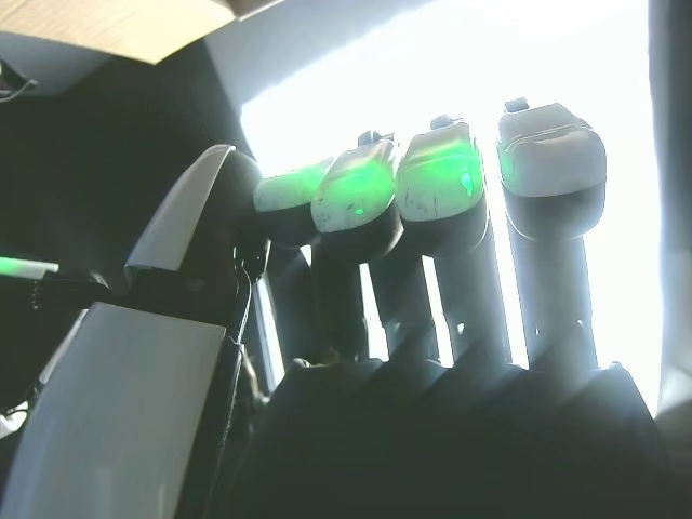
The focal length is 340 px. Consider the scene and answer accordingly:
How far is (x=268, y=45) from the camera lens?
565mm

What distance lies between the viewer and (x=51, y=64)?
0.50m

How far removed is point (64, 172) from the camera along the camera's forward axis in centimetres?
72.3

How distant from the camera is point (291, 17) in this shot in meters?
0.53

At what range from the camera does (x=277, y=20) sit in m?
0.54

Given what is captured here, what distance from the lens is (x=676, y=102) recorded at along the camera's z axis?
1.399ft

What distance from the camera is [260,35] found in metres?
0.56

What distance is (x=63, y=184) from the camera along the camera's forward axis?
28.78 inches
